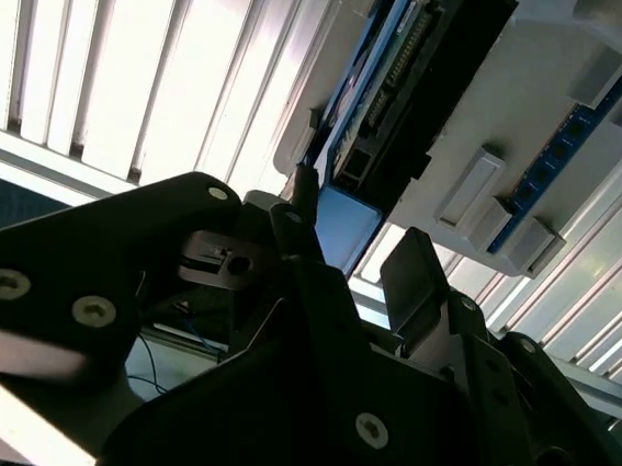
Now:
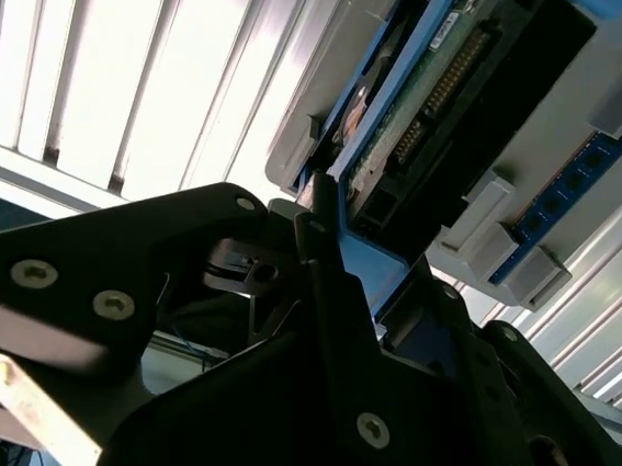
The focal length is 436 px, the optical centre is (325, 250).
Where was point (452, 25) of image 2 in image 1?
[411, 12]
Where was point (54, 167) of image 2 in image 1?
[79, 160]
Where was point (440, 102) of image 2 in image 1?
[398, 73]
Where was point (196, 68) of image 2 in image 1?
[205, 66]
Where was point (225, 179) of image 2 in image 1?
[230, 169]
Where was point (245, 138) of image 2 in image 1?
[250, 129]
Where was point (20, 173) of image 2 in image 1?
[49, 167]
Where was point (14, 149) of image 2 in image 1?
[44, 145]
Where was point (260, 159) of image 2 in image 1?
[264, 148]
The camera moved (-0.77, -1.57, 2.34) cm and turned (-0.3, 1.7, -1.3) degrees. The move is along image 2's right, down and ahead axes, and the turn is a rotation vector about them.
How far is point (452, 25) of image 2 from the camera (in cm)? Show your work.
Same point in image 1: (411, 12)
Lens distortion: small
Without the rotation = (411, 12) rotated by (0.3, -1.7, 1.3) degrees = (403, 12)
Disparity in x = 403 − 452 = -49 px
Pixels from centre = 403 − 325 = 78 px
Depth = (focal length × move right − pixels from centre × move ahead) / disparity = (436 × (-0.77) − 78 × 2.34) / (-49) = (-335.72 − 182.52) / (-49) = -518.24 / (-49) = 10.6 cm
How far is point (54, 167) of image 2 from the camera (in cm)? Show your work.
Same point in image 1: (79, 160)
Lens distortion: small
Without the rotation = (79, 160) rotated by (0.3, -1.7, 1.3) degrees = (64, 150)
Disparity in y = 150 − 167 = -17 px
Pixels from centre = 150 − 250 = -100 px
Depth = (focal length × move down − pixels from centre × move ahead) / disparity = (436 × (-1.57) − (-100) × 2.34) / (-17) = (-684.52 − (-234)) / (-17) = -450.52 / (-17) = 26.5 cm
